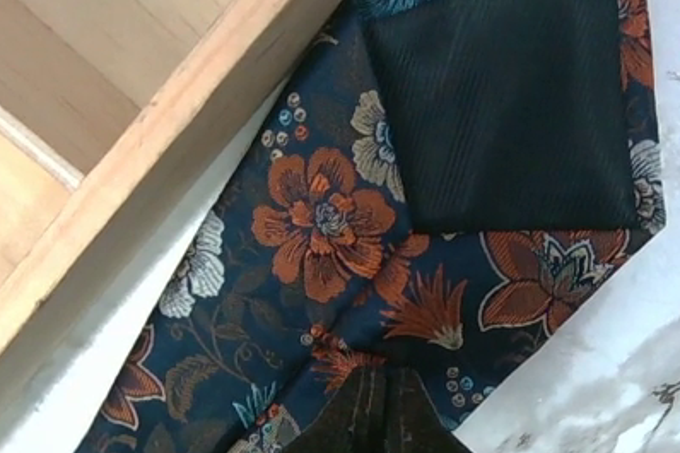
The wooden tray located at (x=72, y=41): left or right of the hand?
Left.

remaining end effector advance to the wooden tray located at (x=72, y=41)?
0.043 m.

